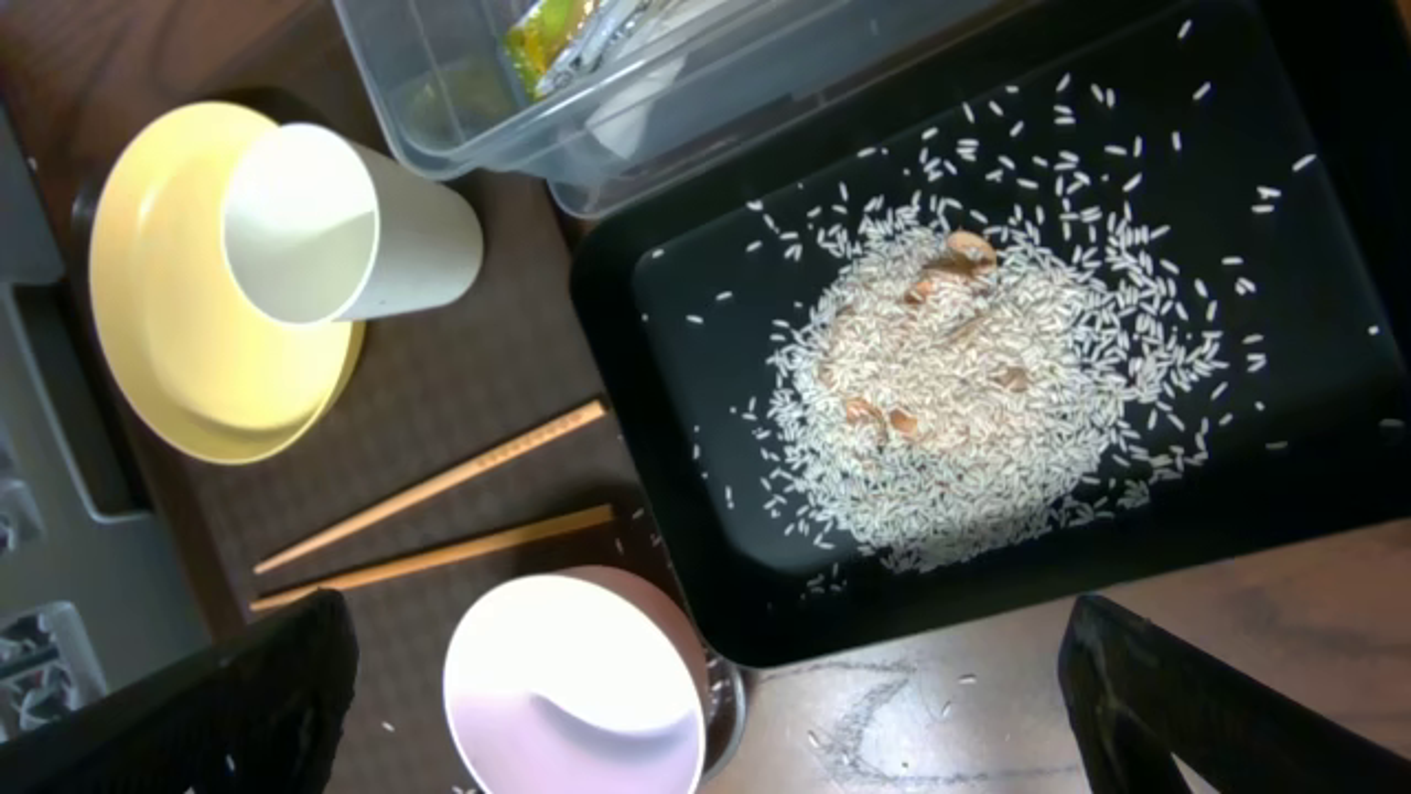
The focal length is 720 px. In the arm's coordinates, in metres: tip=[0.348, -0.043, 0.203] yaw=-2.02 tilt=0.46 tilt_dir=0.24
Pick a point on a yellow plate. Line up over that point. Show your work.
Yellow plate: at (232, 378)
Spot straight below the gripper: (855, 439)
Error right in the picture ≈ -0.337 m
Error up in the picture ≈ 0.019 m
Picture right, in the arm's axes = (cos(yaw), sin(yaw)) = (cos(-2.02), sin(-2.02)) = (-0.434, -0.901)
Picture up, in the arm's axes = (-sin(yaw), cos(yaw)) = (0.901, -0.434)
Move = error right × picture right + error up × picture up = -0.337 × (-0.434, -0.901) + 0.019 × (0.901, -0.434) = (0.163, 0.295) m
New position = tip + move = (0.348, -0.043) + (0.163, 0.295) = (0.511, 0.252) m
Distance to move = √(0.163² + 0.295²) = 0.337 m
Lined up already (within 0.02 m)? 0.337 ≥ 0.02, so no
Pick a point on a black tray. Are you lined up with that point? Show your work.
Black tray: at (1306, 65)
Spot straight below the gripper: (855, 439)
Error right in the picture ≈ 0.143 m
Error up in the picture ≈ 0.131 m
Picture right, in the arm's axes = (cos(yaw), sin(yaw)) = (cos(-2.02), sin(-2.02)) = (-0.434, -0.901)
Picture up, in the arm's axes = (-sin(yaw), cos(yaw)) = (0.901, -0.434)
Move = error right × picture right + error up × picture up = 0.143 × (-0.434, -0.901) + 0.131 × (0.901, -0.434) = (0.056, -0.186) m
New position = tip + move = (0.348, -0.043) + (0.056, -0.186) = (0.404, -0.229) m
Distance to move = √(0.056² + (-0.186)²) = 0.194 m
Lined up (within 0.02 m)? 0.194 ≥ 0.02, so no
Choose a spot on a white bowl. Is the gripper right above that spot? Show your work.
White bowl: at (576, 693)
Spot straight below the gripper: (855, 439)
Error right in the picture ≈ -0.130 m
Error up in the picture ≈ -0.129 m
Picture right, in the arm's axes = (cos(yaw), sin(yaw)) = (cos(-2.02), sin(-2.02)) = (-0.434, -0.901)
Picture up, in the arm's axes = (-sin(yaw), cos(yaw)) = (0.901, -0.434)
Move = error right × picture right + error up × picture up = -0.130 × (-0.434, -0.901) + (-0.129) × (0.901, -0.434) = (-0.060, 0.173) m
New position = tip + move = (0.348, -0.043) + (-0.060, 0.173) = (0.288, 0.130) m
Distance to move = √((-0.060)² + 0.173²) = 0.183 m
Lined up (within 0.02 m)? 0.183 ≥ 0.02, so no
